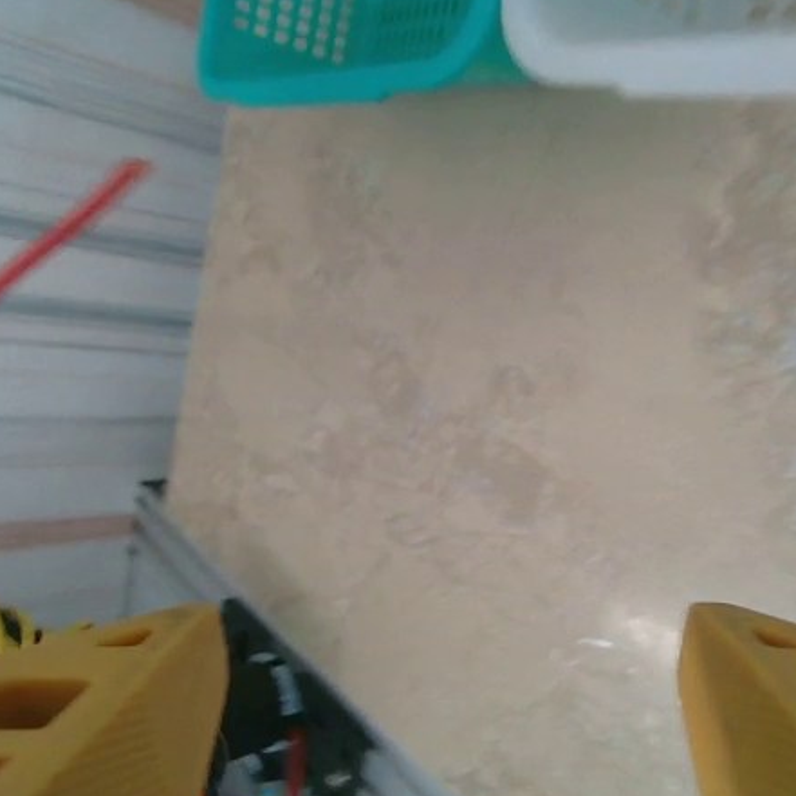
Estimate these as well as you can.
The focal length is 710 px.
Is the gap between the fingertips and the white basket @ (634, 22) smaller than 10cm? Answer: No.
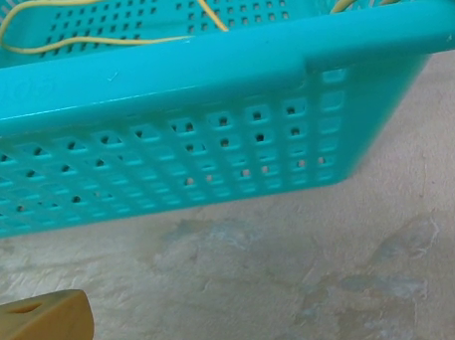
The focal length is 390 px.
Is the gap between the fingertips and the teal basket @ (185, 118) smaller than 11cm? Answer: Yes.
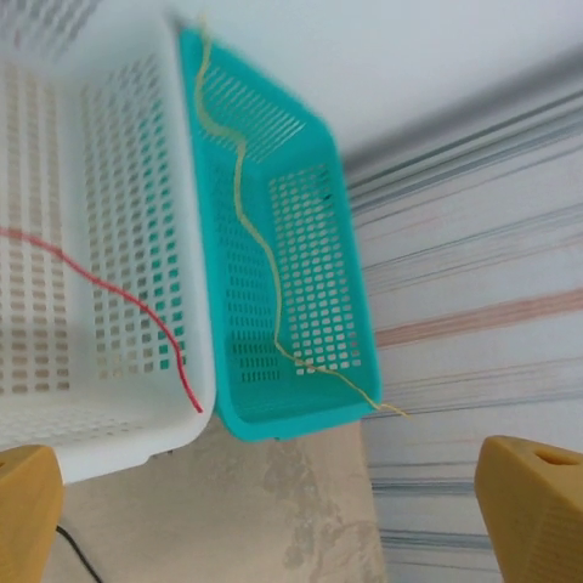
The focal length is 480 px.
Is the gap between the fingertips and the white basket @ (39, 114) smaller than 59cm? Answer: Yes.
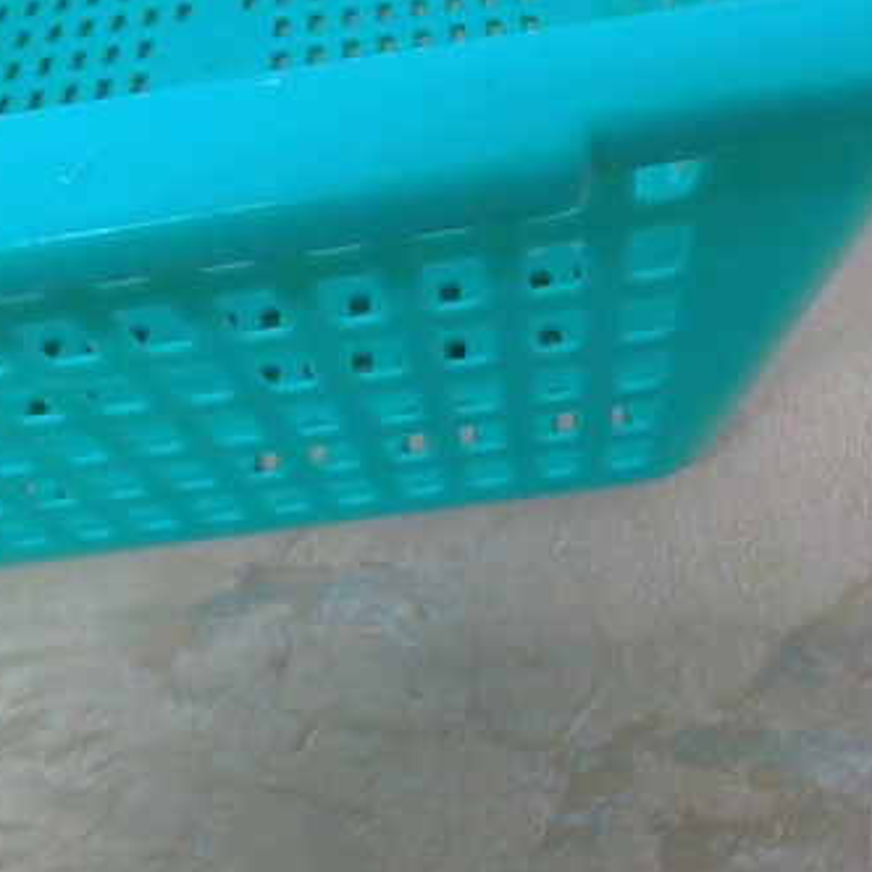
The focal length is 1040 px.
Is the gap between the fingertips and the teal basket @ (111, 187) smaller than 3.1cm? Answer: No.
